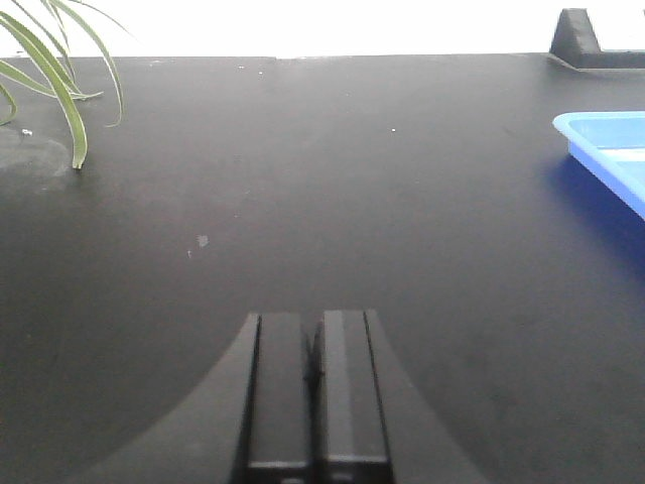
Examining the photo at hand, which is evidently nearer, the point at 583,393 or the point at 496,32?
the point at 583,393

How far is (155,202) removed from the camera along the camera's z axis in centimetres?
42.4

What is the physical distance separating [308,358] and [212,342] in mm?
210

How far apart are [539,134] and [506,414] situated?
380 mm

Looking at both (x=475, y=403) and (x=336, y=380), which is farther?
(x=475, y=403)

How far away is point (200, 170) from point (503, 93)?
41.8 centimetres

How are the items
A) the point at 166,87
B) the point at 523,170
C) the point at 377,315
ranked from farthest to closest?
1. the point at 166,87
2. the point at 523,170
3. the point at 377,315

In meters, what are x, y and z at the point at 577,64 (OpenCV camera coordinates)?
(0.391, -0.236, 0.747)

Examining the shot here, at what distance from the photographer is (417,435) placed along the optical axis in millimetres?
75

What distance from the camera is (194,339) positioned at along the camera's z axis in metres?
0.297

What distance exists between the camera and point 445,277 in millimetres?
345

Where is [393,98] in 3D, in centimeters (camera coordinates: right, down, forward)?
(10.2, -16.0, 64.1)

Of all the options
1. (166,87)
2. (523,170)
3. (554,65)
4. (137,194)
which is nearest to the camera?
(137,194)

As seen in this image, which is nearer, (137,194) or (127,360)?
(127,360)

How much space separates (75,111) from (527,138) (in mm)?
467

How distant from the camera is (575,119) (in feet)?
1.669

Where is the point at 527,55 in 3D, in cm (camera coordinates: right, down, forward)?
(34.1, -26.8, 80.5)

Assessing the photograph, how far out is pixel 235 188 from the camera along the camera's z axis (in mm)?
446

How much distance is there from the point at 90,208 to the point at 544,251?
361mm

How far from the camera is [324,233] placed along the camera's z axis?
388 millimetres

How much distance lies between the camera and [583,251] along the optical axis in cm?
37.2

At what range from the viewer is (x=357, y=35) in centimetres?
79.4

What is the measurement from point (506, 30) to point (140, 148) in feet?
2.016
